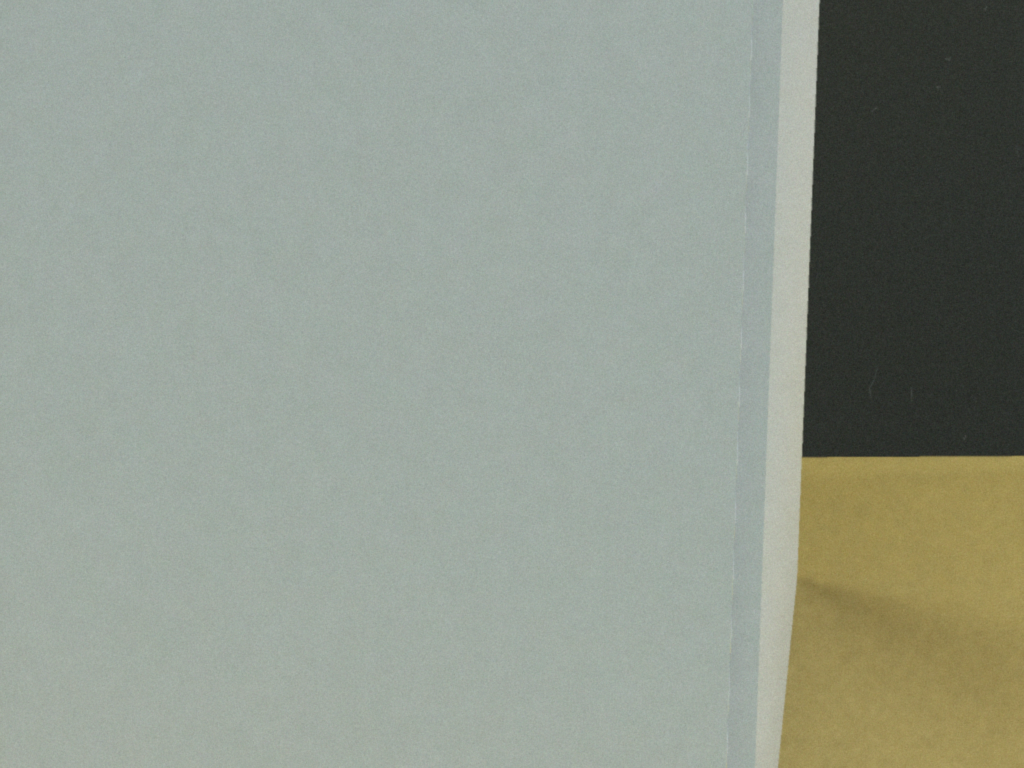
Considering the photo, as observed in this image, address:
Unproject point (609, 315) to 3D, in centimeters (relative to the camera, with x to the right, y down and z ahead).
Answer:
(1.6, -1.1, 69.0)

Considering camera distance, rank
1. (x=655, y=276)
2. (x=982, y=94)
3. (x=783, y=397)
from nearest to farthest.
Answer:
(x=655, y=276), (x=783, y=397), (x=982, y=94)

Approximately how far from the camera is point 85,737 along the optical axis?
2.356 ft

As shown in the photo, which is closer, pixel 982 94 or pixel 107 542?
pixel 107 542

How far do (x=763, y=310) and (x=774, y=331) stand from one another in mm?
24

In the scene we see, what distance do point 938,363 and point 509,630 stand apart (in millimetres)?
774

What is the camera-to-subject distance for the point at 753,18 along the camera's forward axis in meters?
0.679

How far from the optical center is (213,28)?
26.95 inches

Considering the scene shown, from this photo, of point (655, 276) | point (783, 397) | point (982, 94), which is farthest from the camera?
point (982, 94)

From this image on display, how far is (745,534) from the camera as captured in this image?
2.301 ft

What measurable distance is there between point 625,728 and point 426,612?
3.9 cm

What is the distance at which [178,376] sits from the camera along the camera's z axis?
700 millimetres

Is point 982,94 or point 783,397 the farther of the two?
point 982,94

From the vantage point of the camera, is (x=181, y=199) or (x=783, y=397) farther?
(x=783, y=397)

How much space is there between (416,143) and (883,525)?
1.366 feet

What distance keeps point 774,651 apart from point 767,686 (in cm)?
4.6

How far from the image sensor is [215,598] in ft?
2.328

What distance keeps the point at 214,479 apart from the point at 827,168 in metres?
0.760

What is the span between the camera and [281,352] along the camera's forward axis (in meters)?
0.697

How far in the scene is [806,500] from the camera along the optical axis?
110.1 centimetres

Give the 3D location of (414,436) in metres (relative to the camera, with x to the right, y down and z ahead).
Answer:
(-0.016, 0.009, 0.699)

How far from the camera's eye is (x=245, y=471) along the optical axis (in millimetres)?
703

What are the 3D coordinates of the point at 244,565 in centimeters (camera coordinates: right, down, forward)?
(-4.5, 3.1, 70.8)
